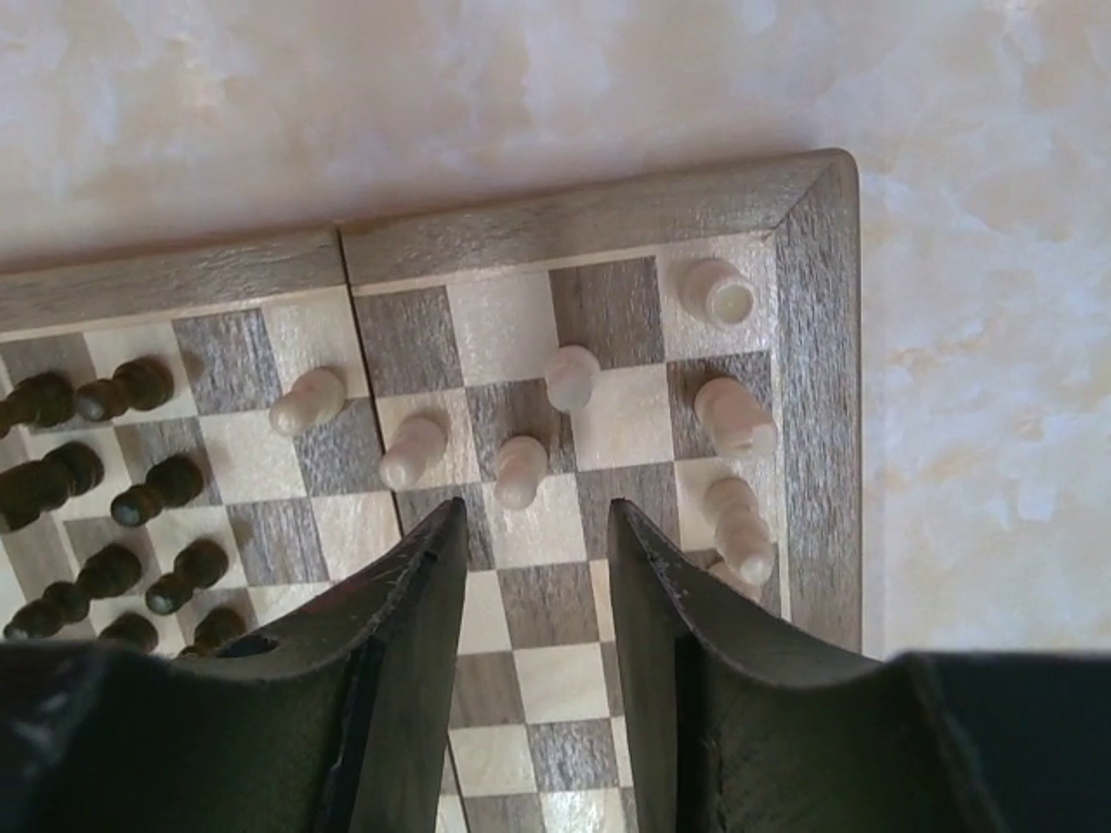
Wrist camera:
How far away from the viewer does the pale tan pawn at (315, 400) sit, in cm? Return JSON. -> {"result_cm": 19.1}
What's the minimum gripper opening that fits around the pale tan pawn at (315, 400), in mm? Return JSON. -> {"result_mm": 13}
